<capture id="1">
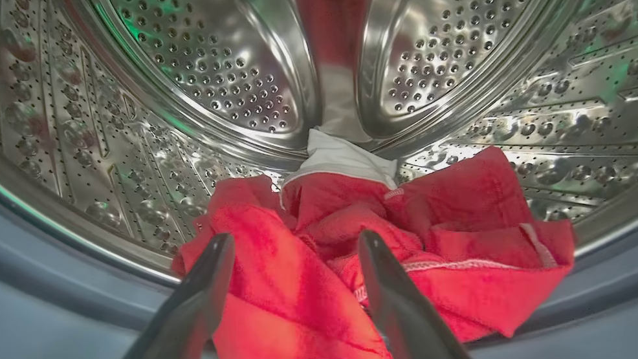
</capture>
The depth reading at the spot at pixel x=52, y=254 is 14 cm.
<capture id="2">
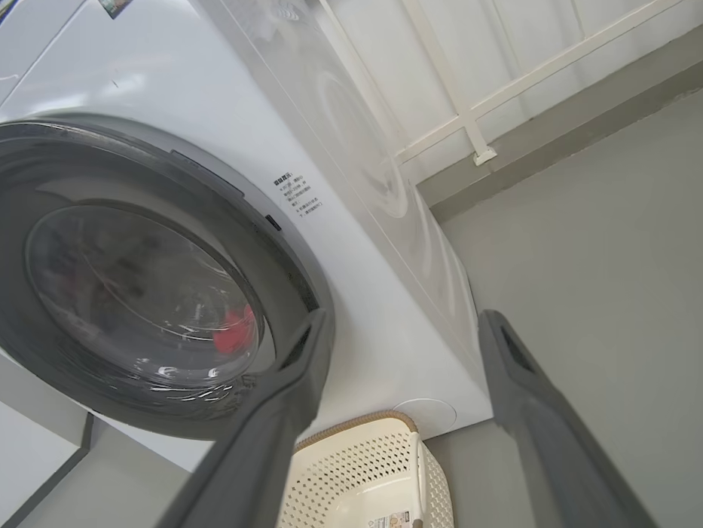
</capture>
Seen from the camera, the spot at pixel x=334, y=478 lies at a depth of 65 cm.
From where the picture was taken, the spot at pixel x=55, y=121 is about 35 cm away.
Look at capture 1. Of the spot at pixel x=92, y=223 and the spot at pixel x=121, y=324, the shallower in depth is the spot at pixel x=121, y=324.
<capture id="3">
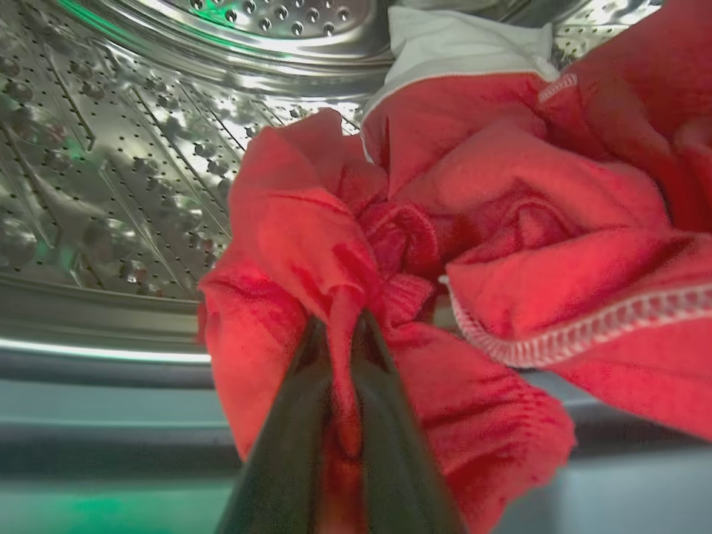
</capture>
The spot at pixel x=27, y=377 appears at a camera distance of 10 cm.
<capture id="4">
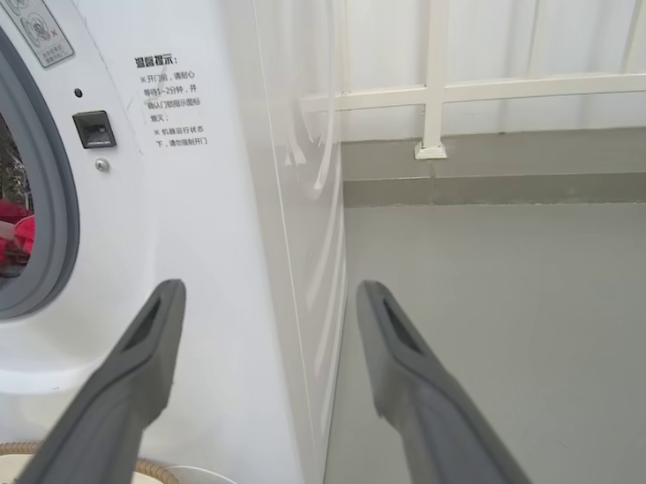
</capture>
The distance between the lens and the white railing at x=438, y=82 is 114 cm.
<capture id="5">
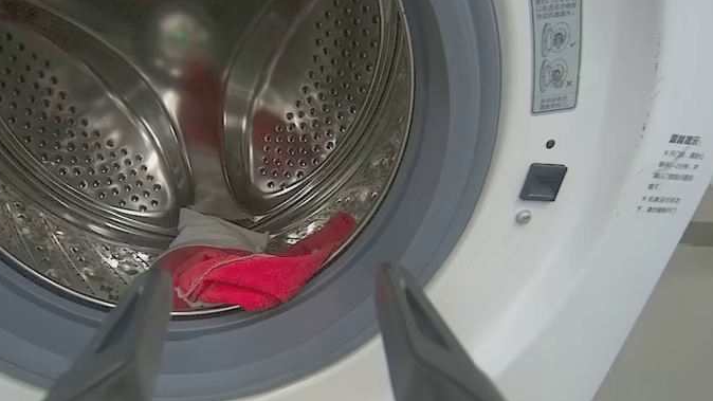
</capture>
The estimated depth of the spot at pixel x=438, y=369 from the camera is 8 cm.
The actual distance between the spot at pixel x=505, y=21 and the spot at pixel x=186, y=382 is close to 28 cm.
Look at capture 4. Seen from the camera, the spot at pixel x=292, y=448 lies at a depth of 37 cm.
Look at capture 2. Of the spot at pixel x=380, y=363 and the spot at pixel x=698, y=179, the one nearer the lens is the spot at pixel x=380, y=363.
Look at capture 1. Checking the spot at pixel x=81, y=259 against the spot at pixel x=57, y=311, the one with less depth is the spot at pixel x=57, y=311.
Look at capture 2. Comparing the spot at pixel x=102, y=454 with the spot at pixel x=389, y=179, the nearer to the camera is the spot at pixel x=389, y=179.
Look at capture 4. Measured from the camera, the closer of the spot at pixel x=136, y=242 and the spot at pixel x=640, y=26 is the spot at pixel x=136, y=242.
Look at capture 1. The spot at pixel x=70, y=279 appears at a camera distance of 14 cm.
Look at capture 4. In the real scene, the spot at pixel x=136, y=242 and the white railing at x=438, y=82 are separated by 102 cm, point to point.
